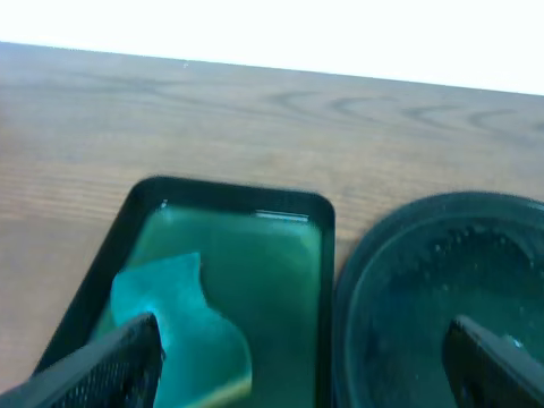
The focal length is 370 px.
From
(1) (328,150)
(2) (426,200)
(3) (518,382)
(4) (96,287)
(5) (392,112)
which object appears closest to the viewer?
(3) (518,382)

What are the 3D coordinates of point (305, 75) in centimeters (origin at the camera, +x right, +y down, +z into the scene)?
(5.3, -20.2, 57.4)

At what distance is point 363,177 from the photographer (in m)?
0.421

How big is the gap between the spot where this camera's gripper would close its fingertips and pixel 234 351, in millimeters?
177

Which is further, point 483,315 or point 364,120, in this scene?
point 364,120

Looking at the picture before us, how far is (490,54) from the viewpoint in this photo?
0.538 meters

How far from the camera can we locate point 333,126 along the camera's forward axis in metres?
0.487

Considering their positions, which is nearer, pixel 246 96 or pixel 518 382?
pixel 518 382

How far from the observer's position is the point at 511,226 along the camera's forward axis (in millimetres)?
368

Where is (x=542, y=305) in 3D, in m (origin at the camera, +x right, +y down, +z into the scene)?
(0.244, 0.092, 0.310)

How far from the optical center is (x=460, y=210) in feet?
1.228

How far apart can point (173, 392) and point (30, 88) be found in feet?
1.552

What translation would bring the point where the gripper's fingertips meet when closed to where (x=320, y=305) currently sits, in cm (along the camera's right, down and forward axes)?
(3.4, 5.1, 21.3)

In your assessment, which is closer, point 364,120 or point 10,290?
point 10,290

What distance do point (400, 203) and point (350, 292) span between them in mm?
136

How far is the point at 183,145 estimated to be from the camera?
1.471 feet

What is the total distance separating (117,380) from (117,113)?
18.34 inches

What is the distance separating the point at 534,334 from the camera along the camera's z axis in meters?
0.291

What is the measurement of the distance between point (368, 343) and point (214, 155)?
26.9cm

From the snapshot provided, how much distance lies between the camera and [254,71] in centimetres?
57.5

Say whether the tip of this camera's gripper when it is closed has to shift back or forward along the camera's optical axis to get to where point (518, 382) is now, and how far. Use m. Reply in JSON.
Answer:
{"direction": "back", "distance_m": 0.033}

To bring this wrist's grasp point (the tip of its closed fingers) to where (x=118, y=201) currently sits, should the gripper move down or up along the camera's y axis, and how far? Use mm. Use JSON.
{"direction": "up", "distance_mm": 37}

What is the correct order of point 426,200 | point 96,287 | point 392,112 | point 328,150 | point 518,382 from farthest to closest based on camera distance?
point 392,112
point 328,150
point 426,200
point 96,287
point 518,382

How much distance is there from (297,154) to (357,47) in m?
0.230

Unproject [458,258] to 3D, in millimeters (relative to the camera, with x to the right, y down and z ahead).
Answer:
(181, 53, 341)

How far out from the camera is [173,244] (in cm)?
34.8

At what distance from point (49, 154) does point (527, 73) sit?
686 mm
